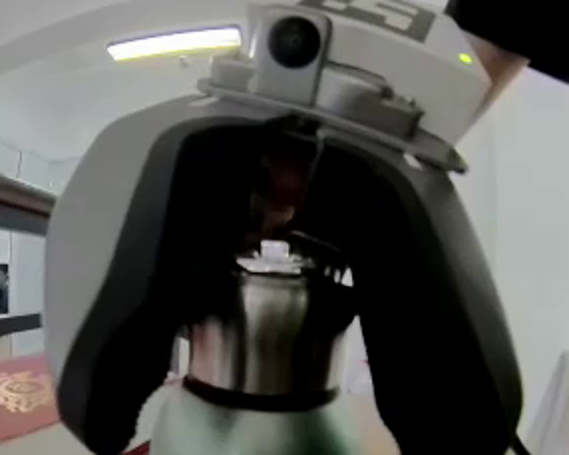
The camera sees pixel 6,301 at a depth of 267 centimetres.
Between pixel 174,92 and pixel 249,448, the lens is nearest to pixel 249,448.
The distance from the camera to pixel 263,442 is 5 centimetres.
